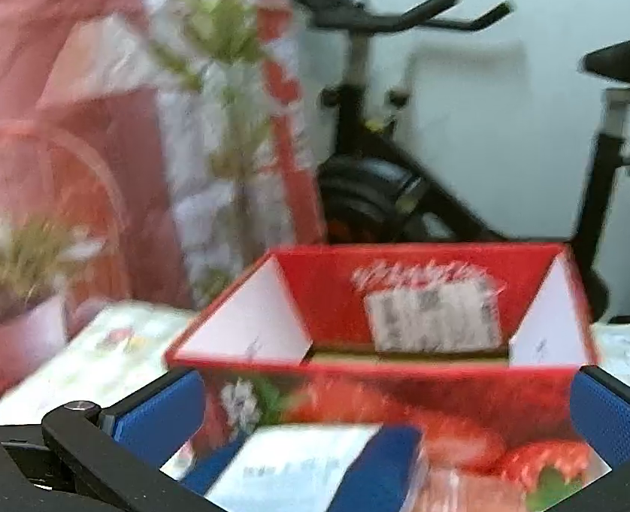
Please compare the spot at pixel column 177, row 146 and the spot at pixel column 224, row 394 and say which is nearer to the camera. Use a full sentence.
In the comparison between the spot at pixel column 177, row 146 and the spot at pixel column 224, row 394, the closer to the camera is the spot at pixel column 224, row 394.
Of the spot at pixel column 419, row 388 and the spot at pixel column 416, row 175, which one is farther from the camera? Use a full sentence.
Ranking the spot at pixel column 416, row 175 and the spot at pixel column 419, row 388 by depth, the farther comes out as the spot at pixel column 416, row 175.
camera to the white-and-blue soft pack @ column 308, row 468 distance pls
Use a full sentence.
The white-and-blue soft pack @ column 308, row 468 appears at a camera distance of 0.307 meters.
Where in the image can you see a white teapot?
I don't see any white teapot in this image.
